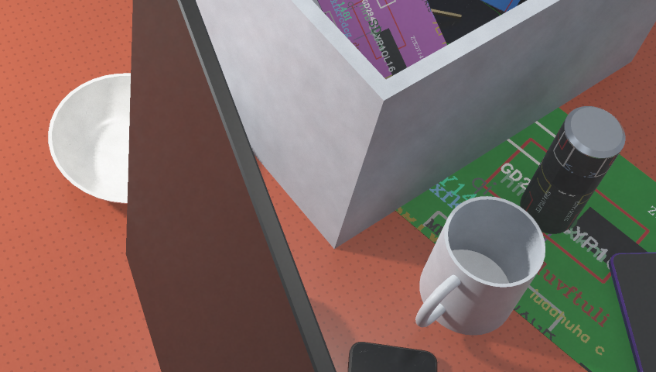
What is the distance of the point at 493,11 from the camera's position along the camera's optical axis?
114.0cm

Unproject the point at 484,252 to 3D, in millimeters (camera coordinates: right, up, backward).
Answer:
(140, -59, -1034)

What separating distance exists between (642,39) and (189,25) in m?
0.756

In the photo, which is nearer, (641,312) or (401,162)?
(401,162)

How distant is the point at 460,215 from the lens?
3.197 ft

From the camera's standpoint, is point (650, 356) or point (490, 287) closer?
point (490, 287)

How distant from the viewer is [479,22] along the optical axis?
1.129 m

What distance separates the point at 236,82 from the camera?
102.0cm

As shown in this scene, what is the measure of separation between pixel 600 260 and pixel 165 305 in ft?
1.583

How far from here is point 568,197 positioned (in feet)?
3.310

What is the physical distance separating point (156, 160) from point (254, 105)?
367 millimetres

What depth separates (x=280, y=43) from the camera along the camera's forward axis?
92.2cm

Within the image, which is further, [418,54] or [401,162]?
[418,54]

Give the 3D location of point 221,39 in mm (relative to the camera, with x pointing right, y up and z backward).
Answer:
(-92, 126, -1004)

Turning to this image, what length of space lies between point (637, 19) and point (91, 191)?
534 mm

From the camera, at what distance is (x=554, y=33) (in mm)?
974

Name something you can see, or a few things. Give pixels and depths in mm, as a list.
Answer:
- mug (488, 255): 1035 mm

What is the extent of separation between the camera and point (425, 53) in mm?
1044
